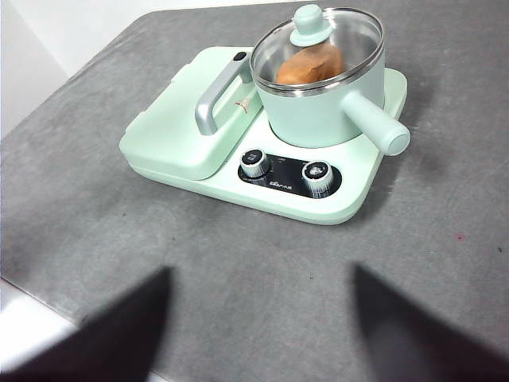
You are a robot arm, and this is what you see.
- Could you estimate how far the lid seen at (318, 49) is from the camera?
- About 420 millimeters.
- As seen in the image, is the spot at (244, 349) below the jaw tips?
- Yes.
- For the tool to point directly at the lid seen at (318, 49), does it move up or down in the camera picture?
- Up.
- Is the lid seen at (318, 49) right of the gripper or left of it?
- Right.
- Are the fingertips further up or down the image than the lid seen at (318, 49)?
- Down.
